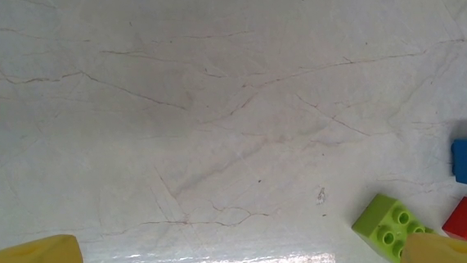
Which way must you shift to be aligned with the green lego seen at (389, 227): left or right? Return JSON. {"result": "right"}
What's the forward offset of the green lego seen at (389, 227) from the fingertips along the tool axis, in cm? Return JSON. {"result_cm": 8.6}
